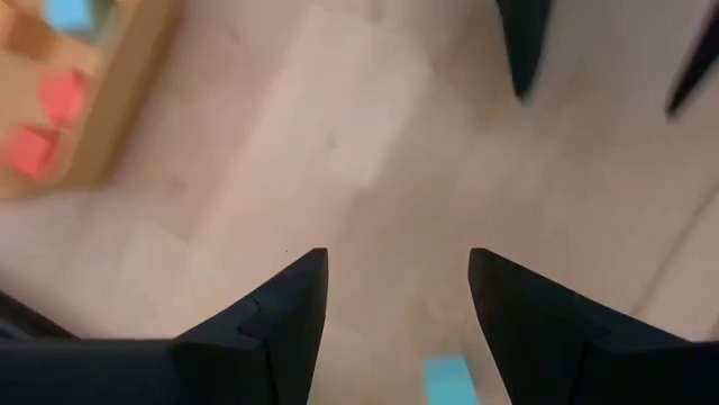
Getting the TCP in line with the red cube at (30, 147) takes 23 cm left and 1 cm up.
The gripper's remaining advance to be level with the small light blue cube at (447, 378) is 8 cm.
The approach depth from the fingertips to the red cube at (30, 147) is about 14 cm.
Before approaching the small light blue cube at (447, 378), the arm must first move 4 cm right and 12 cm down.
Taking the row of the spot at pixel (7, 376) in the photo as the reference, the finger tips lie above it.
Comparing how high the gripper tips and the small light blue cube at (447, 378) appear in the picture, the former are higher.
